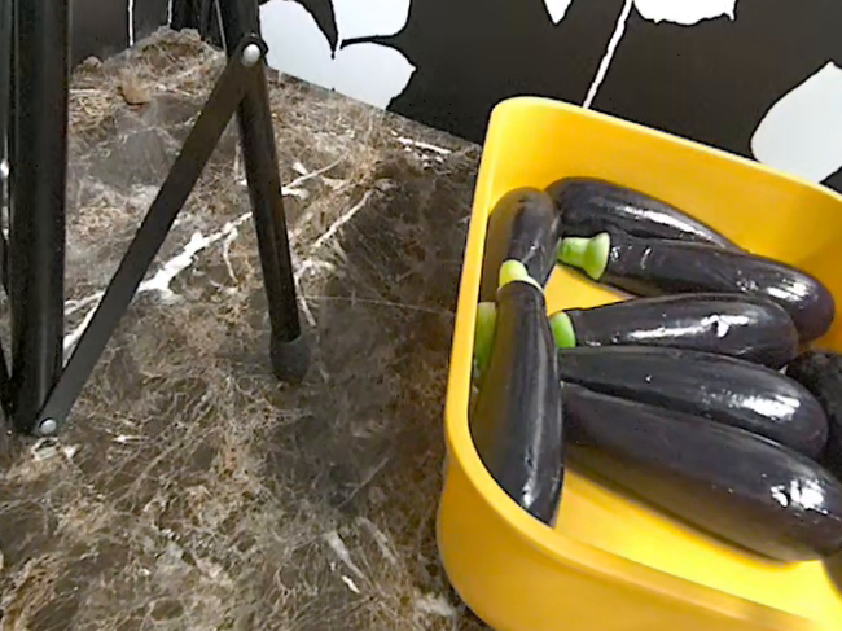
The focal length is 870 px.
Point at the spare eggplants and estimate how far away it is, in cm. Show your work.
Position in the image: (679, 389)
Edges: (578, 348), (828, 425)
Span in the image = √((828 - 578)² + (425 - 348)²) = 262 px
Real span ≈ 12.0 cm
Distance = focal length × real span / span in the image = 870 × 12.0 / 262 = 39.8 cm
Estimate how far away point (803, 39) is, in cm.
63.0
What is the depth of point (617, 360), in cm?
42.1
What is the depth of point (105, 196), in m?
0.496
